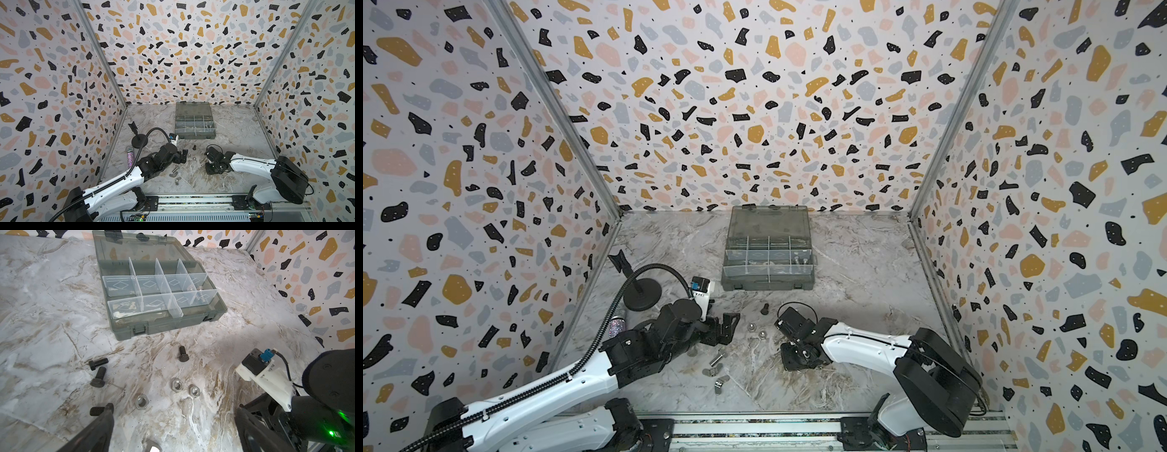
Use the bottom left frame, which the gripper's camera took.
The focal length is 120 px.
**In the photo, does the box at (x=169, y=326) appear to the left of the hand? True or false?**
true

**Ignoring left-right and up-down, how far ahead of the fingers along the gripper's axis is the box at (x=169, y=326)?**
Something like 22.5cm.

